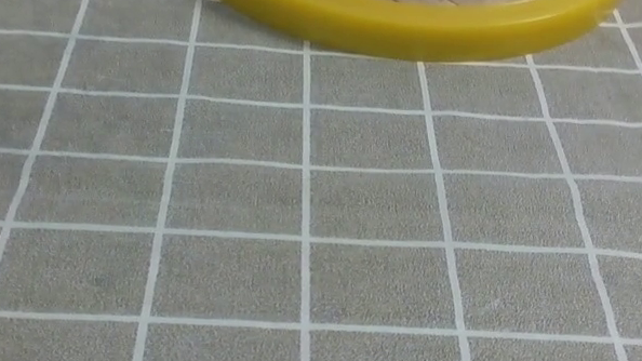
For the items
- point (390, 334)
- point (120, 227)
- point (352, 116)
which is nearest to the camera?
point (390, 334)

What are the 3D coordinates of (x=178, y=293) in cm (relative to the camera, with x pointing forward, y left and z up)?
(30.7, 4.5, -3.6)

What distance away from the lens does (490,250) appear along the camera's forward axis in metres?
0.34

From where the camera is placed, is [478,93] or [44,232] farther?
[478,93]

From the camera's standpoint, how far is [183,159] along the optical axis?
0.36m

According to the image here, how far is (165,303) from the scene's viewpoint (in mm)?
303

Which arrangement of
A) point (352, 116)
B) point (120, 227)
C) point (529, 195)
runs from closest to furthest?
1. point (120, 227)
2. point (529, 195)
3. point (352, 116)

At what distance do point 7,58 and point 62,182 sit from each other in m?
0.09

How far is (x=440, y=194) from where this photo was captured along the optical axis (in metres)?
0.36

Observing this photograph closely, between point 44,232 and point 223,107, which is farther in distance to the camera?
point 223,107

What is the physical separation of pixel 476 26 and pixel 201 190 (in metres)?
0.15

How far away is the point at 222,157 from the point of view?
1.194 feet

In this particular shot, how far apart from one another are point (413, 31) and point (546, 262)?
133 millimetres

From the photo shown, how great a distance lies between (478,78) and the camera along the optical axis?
423 mm

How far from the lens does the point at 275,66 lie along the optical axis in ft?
1.37

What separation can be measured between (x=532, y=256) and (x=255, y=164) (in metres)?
0.10

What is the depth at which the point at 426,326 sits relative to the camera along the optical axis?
0.30m

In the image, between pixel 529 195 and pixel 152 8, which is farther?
pixel 152 8

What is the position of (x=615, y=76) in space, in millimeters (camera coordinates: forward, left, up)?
(436, -129, 45)

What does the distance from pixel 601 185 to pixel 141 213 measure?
0.563ft

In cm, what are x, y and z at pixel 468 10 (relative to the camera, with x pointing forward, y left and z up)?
(43.2, -6.4, 7.3)

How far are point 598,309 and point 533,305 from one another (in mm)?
21

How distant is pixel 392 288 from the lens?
317 mm
